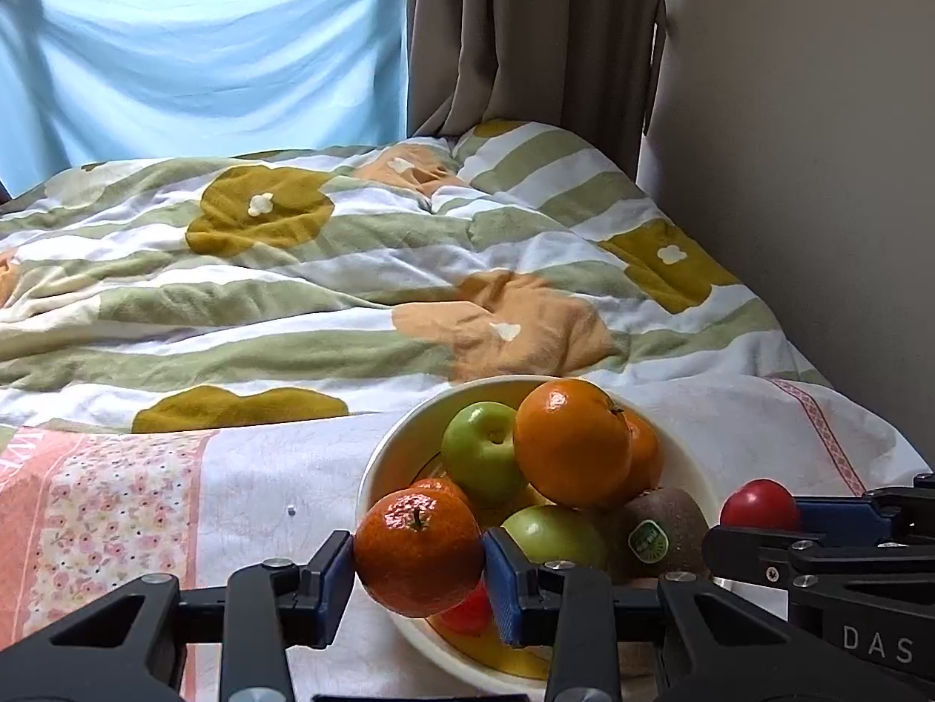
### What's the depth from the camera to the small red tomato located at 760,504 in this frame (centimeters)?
16.4 centimeters.

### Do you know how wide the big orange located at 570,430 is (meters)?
0.053 meters.

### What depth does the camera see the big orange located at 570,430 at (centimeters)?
23.1 centimeters.

